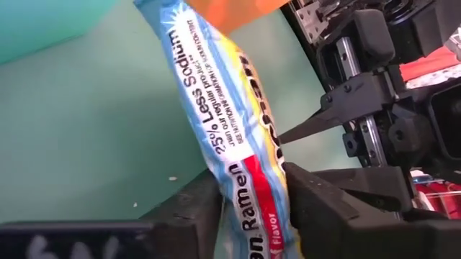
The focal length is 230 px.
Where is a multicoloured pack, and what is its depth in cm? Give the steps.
Location: (223, 98)
Endpoints: (197, 137), (270, 110)
Size in the image = √((270 - 197)² + (137 - 110)²) = 78 px
Real size ≈ 3.0 cm
Distance from the camera = focal length · real size / size in the image = 230 · 3.0 / 78 = 8.8 cm
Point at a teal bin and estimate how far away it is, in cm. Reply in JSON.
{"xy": [40, 22], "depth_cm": 8.3}
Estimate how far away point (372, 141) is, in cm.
17.3
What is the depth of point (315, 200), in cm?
7.3
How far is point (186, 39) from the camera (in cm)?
7.8
